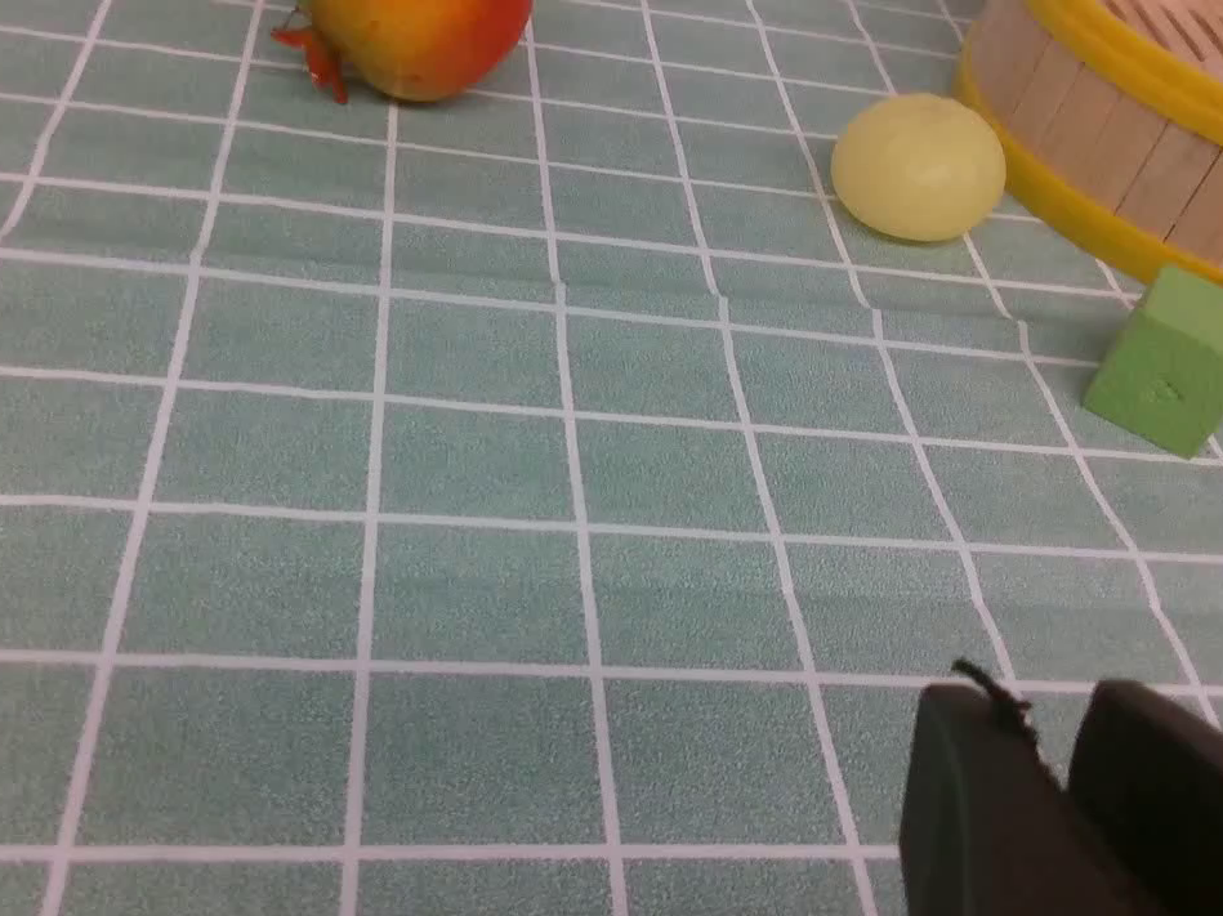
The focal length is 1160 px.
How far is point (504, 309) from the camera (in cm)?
31.8
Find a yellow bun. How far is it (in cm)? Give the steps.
Pixel: (916, 168)
Edge pixels: (830, 168), (1005, 168)
Size in the image = 1005 - 830 = 175 px
Actual size ≈ 5.6 cm
Depth = focal length × actual size / size in the image = 1160 × 5.6 / 175 = 37.1 cm
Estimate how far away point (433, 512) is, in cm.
26.2
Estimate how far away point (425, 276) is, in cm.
32.1
